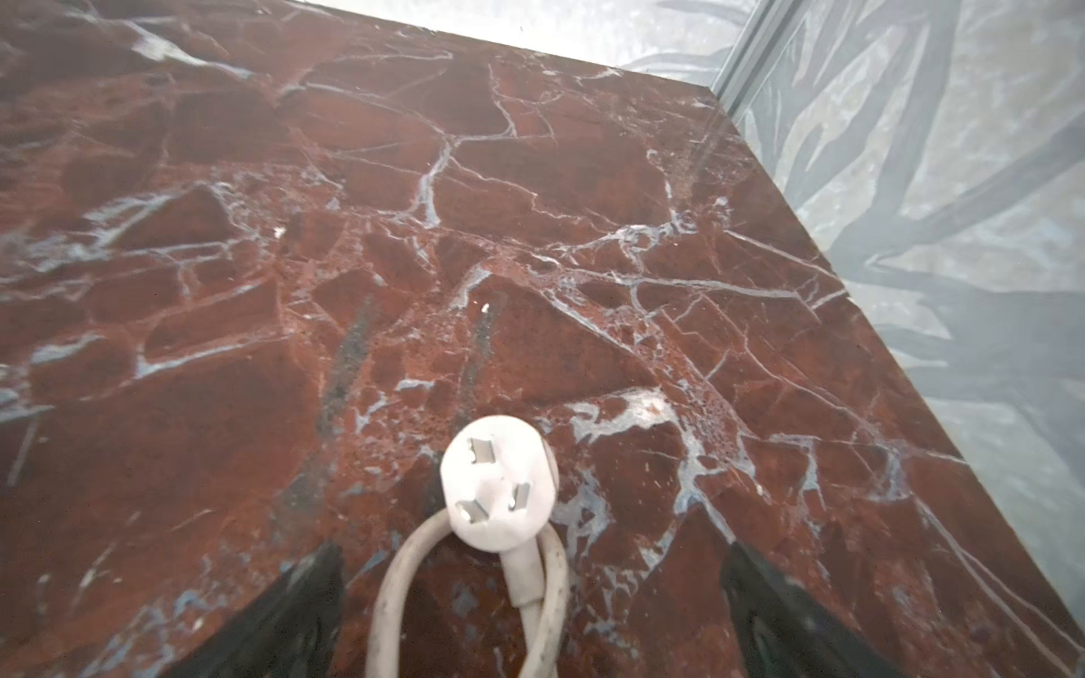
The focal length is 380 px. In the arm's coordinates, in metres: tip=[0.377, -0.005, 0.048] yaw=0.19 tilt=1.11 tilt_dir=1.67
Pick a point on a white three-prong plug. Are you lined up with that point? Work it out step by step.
White three-prong plug: at (499, 485)
Going straight down, the gripper lands at: (507, 575)
Offset right in the picture ~ -0.005 m
Offset up in the picture ~ 0.020 m
Picture right, in the arm's axes = (cos(yaw), sin(yaw)) = (cos(0.19), sin(0.19)) = (0.982, 0.189)
Picture up, in the arm's axes = (-sin(yaw), cos(yaw)) = (-0.189, 0.982)
Move = offset right * picture right + offset up * picture up = -0.005 * (0.982, 0.189) + 0.020 * (-0.189, 0.982) = (-0.009, 0.019) m
New position = tip + move = (0.377, -0.005) + (-0.009, 0.019) = (0.368, 0.014) m
Distance to move = sqrt((-0.009)**2 + 0.019**2) = 0.021 m
Lined up (within 0.02 m)? 0.021 >= 0.02, so no
